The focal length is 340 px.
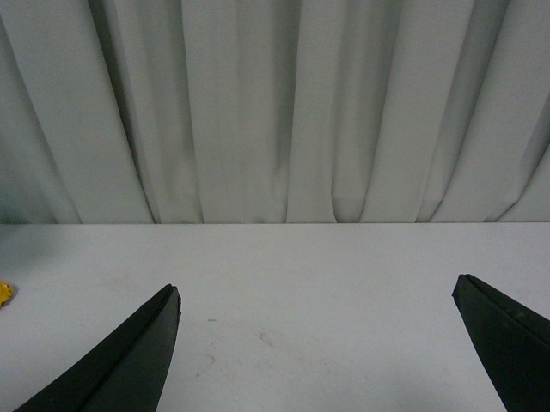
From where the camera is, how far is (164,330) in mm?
88

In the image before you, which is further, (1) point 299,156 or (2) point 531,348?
(1) point 299,156

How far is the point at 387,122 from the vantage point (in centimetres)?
47.3

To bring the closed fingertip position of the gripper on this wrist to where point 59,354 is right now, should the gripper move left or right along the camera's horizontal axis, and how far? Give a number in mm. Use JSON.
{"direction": "left", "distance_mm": 252}

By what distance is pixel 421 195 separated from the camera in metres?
0.553

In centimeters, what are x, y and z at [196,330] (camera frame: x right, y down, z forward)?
(-9.5, 14.4, 40.9)

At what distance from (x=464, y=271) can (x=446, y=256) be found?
0.123 ft

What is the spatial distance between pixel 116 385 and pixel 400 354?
1.218ft

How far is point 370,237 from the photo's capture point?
0.569m

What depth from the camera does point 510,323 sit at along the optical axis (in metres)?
0.078

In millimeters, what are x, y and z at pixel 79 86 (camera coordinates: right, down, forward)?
(-260, -165, 450)

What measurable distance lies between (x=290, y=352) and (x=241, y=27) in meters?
0.387

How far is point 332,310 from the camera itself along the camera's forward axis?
43.3 cm

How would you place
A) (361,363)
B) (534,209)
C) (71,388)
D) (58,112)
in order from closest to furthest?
(71,388) → (361,363) → (58,112) → (534,209)

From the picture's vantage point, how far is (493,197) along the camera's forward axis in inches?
21.87

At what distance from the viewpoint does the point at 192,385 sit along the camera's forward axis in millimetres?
347

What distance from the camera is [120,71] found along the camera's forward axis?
0.462m

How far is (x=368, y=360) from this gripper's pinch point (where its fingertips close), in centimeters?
31.7

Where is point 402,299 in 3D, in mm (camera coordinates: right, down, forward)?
(167, 118, 447)

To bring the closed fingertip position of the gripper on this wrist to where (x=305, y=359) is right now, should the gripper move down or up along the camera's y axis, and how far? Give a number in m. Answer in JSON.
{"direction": "down", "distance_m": 0.140}

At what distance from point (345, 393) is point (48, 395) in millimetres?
332

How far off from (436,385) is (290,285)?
0.208 meters

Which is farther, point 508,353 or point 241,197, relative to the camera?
point 241,197

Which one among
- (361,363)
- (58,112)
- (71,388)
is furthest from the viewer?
(58,112)

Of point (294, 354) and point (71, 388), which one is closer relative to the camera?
point (71, 388)

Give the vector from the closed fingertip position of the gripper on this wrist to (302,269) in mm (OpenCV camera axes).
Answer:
(32, 65, 401)

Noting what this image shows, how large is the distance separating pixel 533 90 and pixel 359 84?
0.222m
